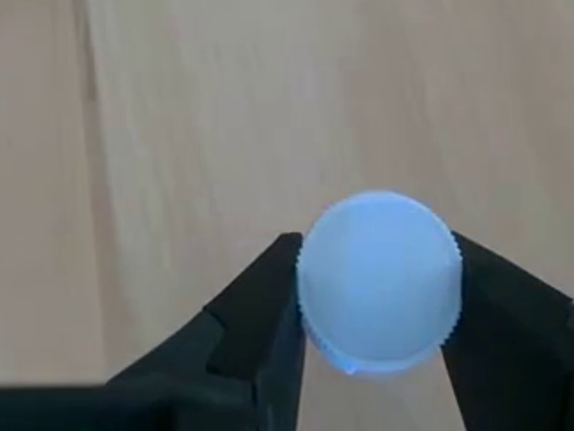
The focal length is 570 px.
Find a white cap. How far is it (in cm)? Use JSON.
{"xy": [380, 254], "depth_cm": 9.0}
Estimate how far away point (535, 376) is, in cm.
6.5
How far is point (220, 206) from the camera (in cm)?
15.6
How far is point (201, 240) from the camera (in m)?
0.153
